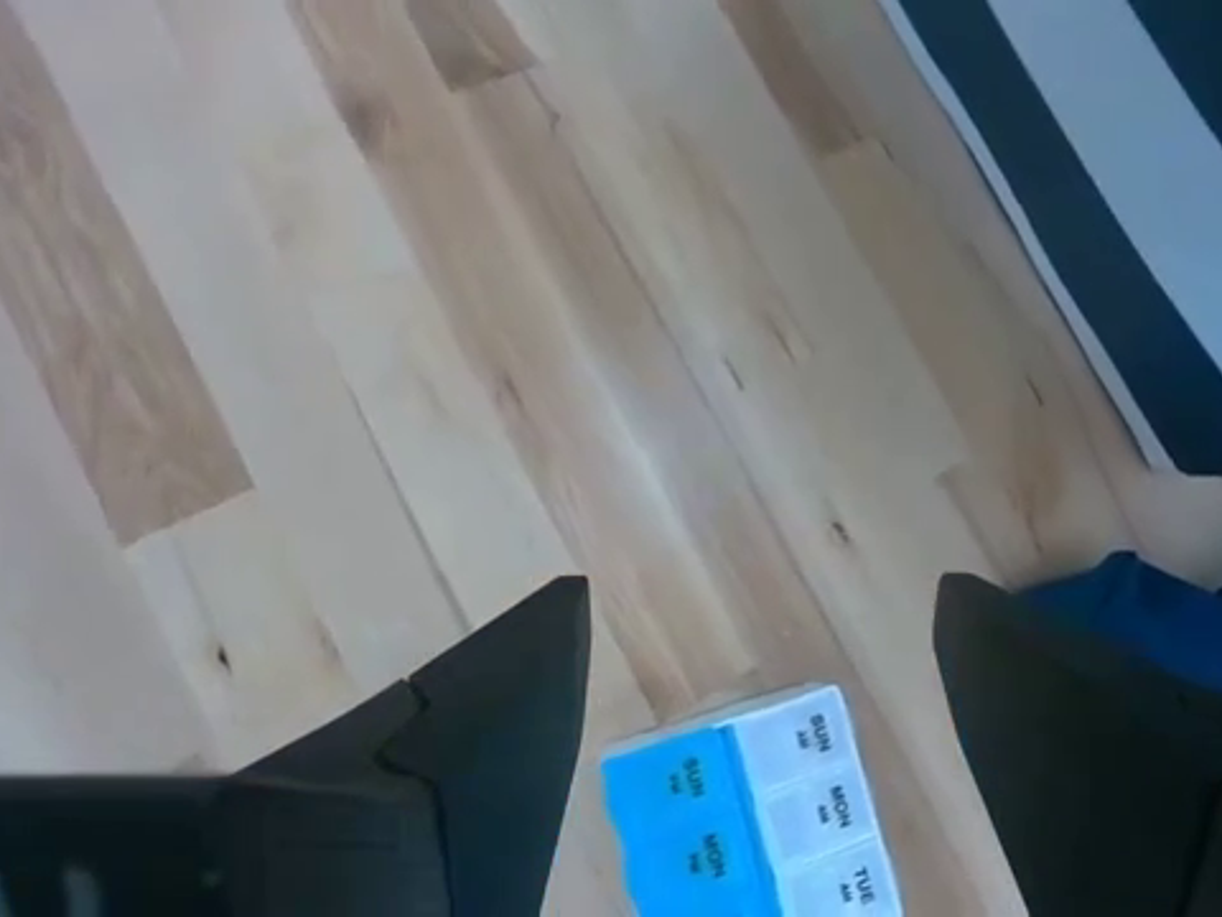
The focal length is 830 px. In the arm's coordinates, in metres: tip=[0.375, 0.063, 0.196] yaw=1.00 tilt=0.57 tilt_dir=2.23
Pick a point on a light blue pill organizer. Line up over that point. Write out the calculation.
Light blue pill organizer: pixel (744, 803)
Going straight down, the gripper lands at: (593, 605)
Error right in the image ≈ 0.049 m
Error up in the image ≈ -0.066 m
Image right, in the arm's axes = (cos(yaw), sin(yaw)) = (cos(1.00), sin(1.00)) = (0.540, 0.841)
Image up, in the arm's axes = (-sin(yaw), cos(yaw)) = (-0.841, 0.540)
Move = error right × image right + error up × image up = 0.049 × (0.540, 0.841) + (-0.066) × (-0.841, 0.540) = (0.082, 0.006) m
New position = tip + move = (0.375, 0.063) + (0.082, 0.006) = (0.457, 0.069) m
Distance to move = √(0.082² + 0.006²) = 0.082 m
Lined up to begin with (within 0.02 m)? 0.082 ≥ 0.02, so no
